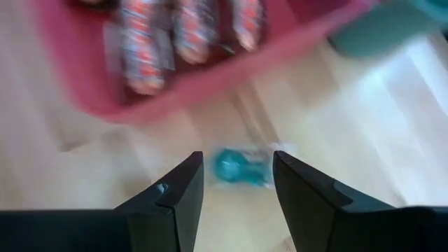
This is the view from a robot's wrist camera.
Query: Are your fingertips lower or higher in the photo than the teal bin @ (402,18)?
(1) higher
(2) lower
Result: (2)
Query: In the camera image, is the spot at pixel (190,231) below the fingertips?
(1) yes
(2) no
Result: (1)
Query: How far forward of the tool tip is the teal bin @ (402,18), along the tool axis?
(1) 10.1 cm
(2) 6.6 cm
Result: (2)
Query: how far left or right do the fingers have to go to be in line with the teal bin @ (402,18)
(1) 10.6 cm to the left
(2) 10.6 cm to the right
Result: (2)
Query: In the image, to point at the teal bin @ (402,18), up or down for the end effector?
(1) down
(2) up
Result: (2)
